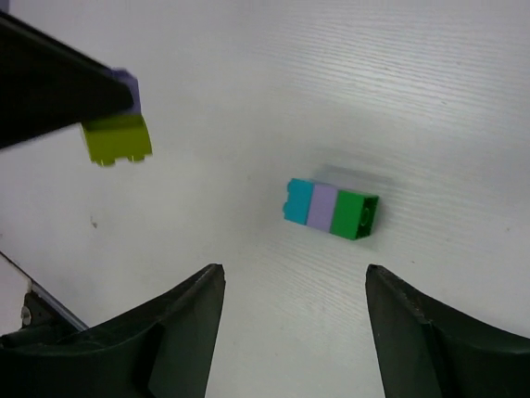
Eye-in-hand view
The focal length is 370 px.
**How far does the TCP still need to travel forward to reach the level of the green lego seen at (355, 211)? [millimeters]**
About 82 millimeters, forward only.

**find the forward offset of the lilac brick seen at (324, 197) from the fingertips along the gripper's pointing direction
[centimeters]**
Approx. 9.7 centimeters.

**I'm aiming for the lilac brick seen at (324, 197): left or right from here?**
Right, that's it.

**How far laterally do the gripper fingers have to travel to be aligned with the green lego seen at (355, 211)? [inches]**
1.6 inches right, approximately.

